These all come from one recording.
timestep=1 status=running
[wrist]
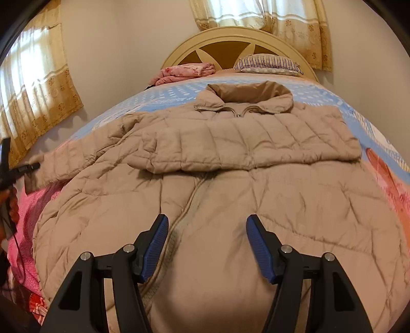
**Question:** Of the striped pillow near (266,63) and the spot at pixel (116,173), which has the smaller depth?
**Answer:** The spot at pixel (116,173).

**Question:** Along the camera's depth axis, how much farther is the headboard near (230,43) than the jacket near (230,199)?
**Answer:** 41.3 inches.

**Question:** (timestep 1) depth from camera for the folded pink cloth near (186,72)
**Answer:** 44.3 inches.

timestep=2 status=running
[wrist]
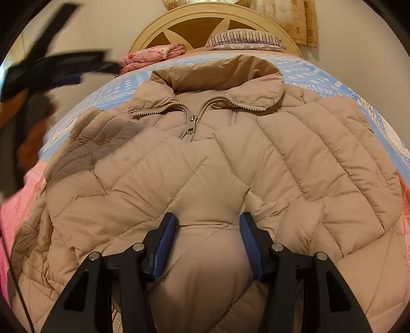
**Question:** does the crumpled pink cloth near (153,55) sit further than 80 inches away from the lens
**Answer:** No.

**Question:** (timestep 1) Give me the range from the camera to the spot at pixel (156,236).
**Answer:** 3.5 inches.

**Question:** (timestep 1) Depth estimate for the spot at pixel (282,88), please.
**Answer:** 13.9 inches.

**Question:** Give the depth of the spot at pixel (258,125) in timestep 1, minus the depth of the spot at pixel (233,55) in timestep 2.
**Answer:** -15.9 inches.

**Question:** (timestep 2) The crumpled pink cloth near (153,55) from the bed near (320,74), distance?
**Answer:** 42.2 inches.

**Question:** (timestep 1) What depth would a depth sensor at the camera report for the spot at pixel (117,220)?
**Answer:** 5.8 inches.

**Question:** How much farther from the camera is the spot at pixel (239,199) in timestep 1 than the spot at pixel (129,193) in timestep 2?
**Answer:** 1.6 inches.

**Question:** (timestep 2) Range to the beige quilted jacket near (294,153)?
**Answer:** 4.6 inches.

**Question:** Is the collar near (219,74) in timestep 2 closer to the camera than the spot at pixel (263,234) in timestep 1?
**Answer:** No.

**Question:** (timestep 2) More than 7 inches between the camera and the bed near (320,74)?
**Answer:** Yes.

